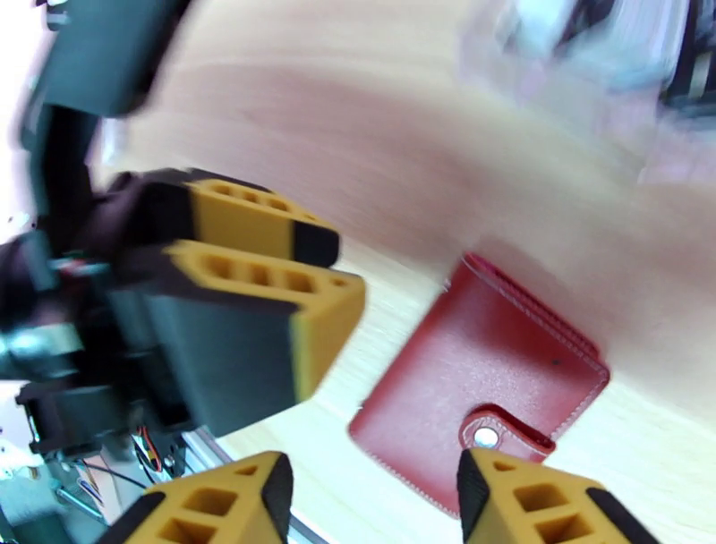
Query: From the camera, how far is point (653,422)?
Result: 11.5 centimetres
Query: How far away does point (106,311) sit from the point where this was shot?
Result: 8.3 centimetres
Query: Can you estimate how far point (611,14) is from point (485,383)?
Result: 17.7 centimetres
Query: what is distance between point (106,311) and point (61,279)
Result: 2.0 centimetres
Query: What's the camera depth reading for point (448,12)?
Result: 14.5 centimetres
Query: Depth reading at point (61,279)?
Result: 7.9 centimetres
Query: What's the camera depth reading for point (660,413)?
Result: 11.3 centimetres
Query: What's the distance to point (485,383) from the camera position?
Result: 14.3 centimetres
